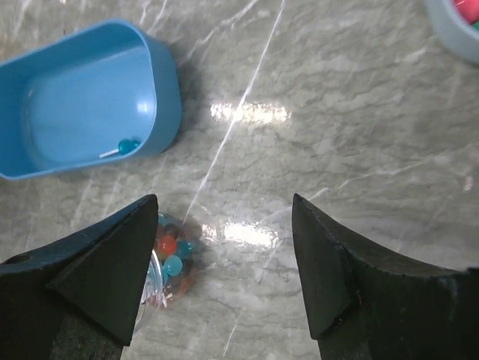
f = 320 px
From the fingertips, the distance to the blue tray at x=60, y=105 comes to 232mm.
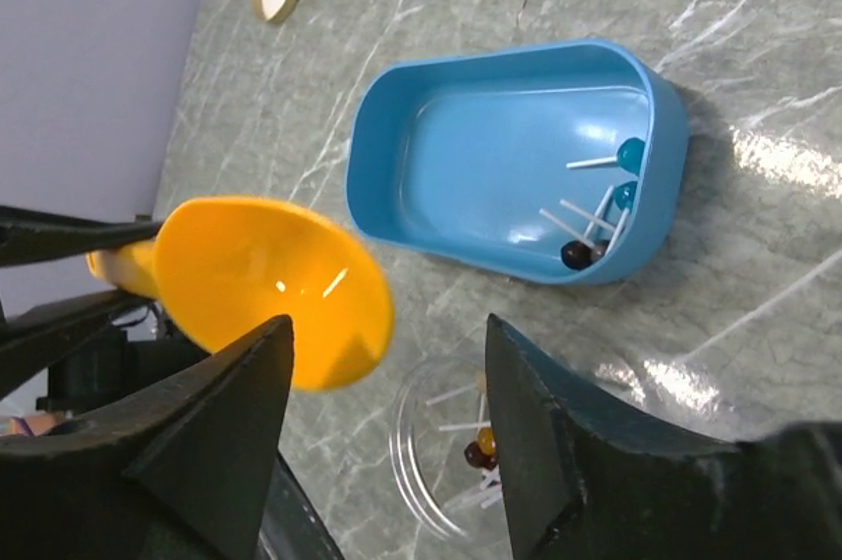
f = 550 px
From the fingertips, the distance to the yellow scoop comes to 85mm.
